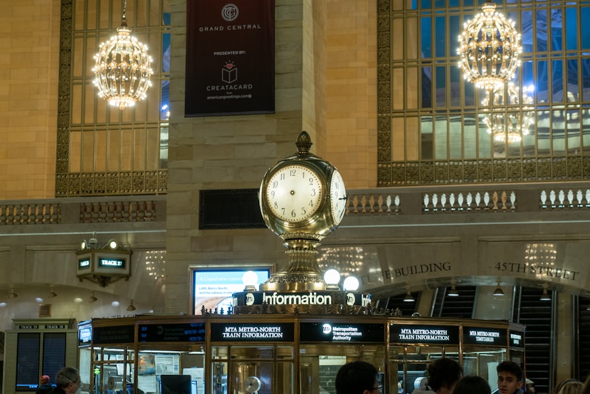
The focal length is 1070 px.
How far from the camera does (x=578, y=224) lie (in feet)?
52.4

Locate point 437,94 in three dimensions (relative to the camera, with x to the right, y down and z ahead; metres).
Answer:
(2.96, -2.14, 22.32)

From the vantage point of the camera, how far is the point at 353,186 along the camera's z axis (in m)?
22.0

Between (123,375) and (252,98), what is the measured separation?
9005mm

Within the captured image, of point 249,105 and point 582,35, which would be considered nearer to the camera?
point 249,105

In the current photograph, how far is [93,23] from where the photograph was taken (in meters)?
23.8

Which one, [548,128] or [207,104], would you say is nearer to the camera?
[207,104]

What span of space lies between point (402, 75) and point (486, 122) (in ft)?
6.66

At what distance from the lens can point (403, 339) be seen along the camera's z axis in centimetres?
691

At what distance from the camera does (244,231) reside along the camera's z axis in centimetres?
1596

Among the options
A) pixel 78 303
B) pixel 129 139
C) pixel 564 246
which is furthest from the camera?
pixel 129 139

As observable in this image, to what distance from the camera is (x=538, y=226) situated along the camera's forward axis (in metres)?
16.1

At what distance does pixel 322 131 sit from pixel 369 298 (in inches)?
423

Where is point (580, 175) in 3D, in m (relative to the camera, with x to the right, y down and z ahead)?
(5.68, -0.43, 21.25)

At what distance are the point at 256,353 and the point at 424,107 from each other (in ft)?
52.4

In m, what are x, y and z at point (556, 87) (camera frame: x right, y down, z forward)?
(5.34, -2.24, 21.85)

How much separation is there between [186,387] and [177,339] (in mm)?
335

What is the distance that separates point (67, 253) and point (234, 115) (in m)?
4.10

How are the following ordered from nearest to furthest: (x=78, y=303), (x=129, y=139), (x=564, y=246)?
(x=564, y=246) < (x=78, y=303) < (x=129, y=139)

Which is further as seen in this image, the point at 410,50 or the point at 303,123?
the point at 410,50

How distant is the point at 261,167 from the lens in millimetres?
15888

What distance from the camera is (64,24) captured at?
2387 cm

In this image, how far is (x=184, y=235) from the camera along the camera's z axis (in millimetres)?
16121
